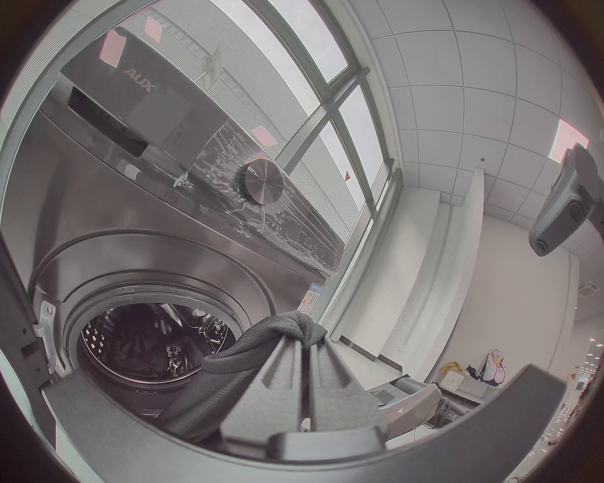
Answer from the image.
Report the depth value at the surface at (233, 178).
(A) 17.3 cm (B) 33.4 cm (C) 9.0 cm (D) 64.3 cm
Answer: (A)
How far is the surface at (233, 178) from the surface at (406, 353)?
(A) 284.2 cm (B) 32.0 cm (C) 137.3 cm (D) 66.3 cm
Answer: (A)
From where this photo was taken, how far away is the surface at (162, 275)?
(A) 15.6 cm (B) 7.1 cm
Answer: (A)
Estimate how far from the lens the surface at (406, 353) is.
(A) 371.3 cm (B) 43.6 cm (C) 89.0 cm (D) 181.8 cm
Answer: (D)
Looking at this photo, is the surface at (196, 211) or the surface at (157, 175) farther from where the picture was taken?
(A) the surface at (196, 211) (B) the surface at (157, 175)
Answer: (A)
what is distance of the surface at (378, 140) to the camera
(A) 194.4 cm (B) 339.8 cm
Answer: (A)
Distance, the surface at (441, 197) to the surface at (196, 211)?
(A) 675.9 cm (B) 335.3 cm (C) 166.4 cm
Answer: (B)
